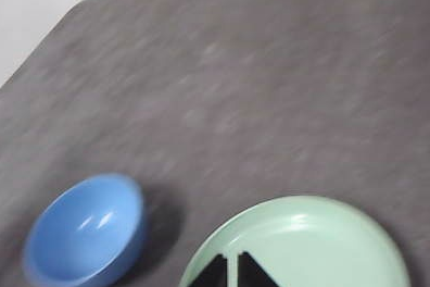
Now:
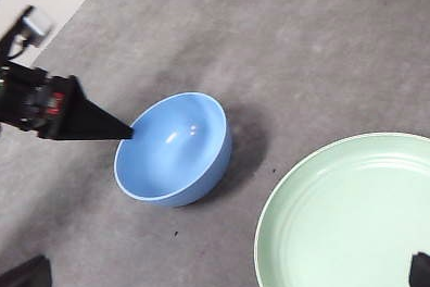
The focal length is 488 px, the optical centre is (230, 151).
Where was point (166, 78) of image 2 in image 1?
[78, 166]
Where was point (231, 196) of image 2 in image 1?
[151, 274]
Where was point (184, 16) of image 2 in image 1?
[93, 108]
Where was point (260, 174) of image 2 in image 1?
[177, 249]
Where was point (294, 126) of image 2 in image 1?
[207, 200]
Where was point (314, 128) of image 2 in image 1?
[225, 200]
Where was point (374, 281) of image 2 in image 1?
out of view
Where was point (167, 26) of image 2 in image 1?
[77, 118]
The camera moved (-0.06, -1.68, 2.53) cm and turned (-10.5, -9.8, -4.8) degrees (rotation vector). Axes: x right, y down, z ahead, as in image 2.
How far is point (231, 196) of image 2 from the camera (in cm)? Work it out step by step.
Same point in image 1: (151, 274)
Lens distortion: small
Corrected for the turn = (151, 274) rotated by (10.5, 9.8, 4.8) degrees = (230, 178)
Disparity in y = 178 − 196 = -18 px
Pixels from centre = 178 − 151 = 27 px
Depth = (focal length × move down − pixels from centre × move ahead) ÷ disparity = (488 × (-1.68) − 27 × 2.53) ÷ (-18) = (-819.84 − 68.31) ÷ (-18) = -888.15 ÷ (-18) = 49.3 cm
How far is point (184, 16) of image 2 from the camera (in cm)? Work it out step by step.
Same point in image 1: (93, 108)
Lens distortion: small
Corrected for the turn = (93, 108) rotated by (10.5, 9.8, 4.8) degrees = (184, 10)
Disparity in y = 10 − 16 = -6 px, too small to triangulate
Depth ≈ 72.3 cm
